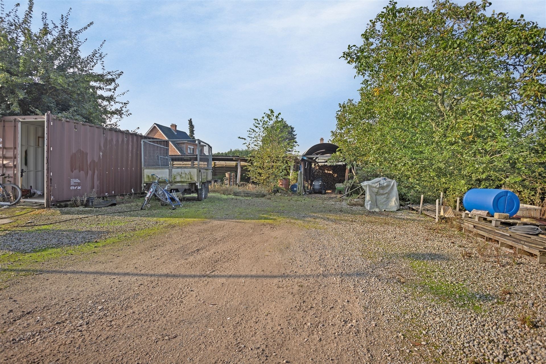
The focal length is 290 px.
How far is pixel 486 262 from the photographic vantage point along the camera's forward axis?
201 inches

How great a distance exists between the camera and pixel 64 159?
356 inches

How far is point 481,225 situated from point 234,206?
25.4 ft

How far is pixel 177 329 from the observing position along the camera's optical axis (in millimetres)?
2656

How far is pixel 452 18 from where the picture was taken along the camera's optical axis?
10.2 m

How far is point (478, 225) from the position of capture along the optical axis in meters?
7.00

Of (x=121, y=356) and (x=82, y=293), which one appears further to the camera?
(x=82, y=293)

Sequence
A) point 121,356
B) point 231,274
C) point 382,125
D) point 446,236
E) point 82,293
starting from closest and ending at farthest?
point 121,356, point 82,293, point 231,274, point 446,236, point 382,125

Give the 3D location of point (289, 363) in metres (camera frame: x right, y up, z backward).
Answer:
(0.13, -1.43, -2.27)

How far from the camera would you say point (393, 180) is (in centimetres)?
1202

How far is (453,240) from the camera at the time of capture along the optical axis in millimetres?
6785

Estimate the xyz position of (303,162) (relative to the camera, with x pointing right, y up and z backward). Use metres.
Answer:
(2.13, 1.34, -20.17)

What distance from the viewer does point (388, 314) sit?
3107mm

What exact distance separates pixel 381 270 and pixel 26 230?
23.6 ft

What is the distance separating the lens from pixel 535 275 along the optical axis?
440cm

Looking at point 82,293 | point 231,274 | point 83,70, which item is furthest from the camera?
point 83,70

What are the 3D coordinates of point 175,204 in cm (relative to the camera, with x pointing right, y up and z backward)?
(-348, -78, -1030)

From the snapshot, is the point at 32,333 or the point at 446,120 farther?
the point at 446,120

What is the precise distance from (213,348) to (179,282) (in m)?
1.51

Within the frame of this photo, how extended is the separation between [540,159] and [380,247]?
5.33 metres

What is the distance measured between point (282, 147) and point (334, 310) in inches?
584

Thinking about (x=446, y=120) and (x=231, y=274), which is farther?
(x=446, y=120)

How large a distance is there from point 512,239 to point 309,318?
206 inches
